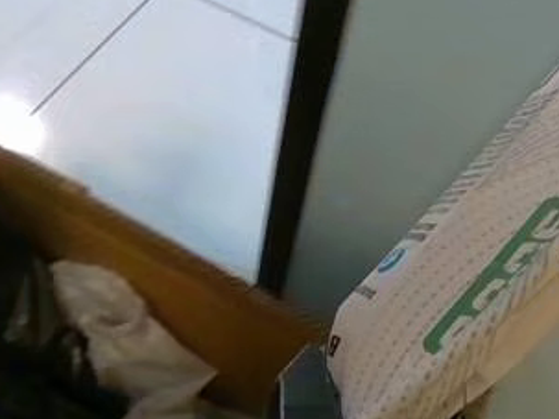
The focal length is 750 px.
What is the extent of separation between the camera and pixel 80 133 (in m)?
0.928

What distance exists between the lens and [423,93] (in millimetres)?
345

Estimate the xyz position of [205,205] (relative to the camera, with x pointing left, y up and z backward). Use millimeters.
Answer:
(86, 3, -878)

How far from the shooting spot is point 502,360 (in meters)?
0.068

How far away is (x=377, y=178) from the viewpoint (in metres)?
0.407

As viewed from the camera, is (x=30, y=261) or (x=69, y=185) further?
(x=30, y=261)

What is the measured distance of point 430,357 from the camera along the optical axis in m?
0.069

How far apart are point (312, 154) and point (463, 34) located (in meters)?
0.128

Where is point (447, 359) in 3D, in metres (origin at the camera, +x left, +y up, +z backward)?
(-0.015, -0.014, -0.068)

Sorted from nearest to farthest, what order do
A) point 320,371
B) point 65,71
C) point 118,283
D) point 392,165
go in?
point 320,371
point 392,165
point 118,283
point 65,71

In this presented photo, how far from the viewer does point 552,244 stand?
6.7cm

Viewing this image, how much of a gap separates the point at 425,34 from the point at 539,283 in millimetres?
270

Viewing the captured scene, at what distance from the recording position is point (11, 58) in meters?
0.987

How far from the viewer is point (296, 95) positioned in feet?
1.273

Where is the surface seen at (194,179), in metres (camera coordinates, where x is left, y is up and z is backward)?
(0.101, 0.034, -0.899)

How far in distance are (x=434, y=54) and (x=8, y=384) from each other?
1.204 ft

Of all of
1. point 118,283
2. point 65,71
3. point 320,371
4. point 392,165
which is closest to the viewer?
point 320,371

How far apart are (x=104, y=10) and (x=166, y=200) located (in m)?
0.327

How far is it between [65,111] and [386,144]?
653mm

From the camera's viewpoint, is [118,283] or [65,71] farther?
[65,71]

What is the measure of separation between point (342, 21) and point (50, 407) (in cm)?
34.3

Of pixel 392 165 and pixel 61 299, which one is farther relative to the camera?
pixel 61 299

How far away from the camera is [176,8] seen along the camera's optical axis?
1059 mm
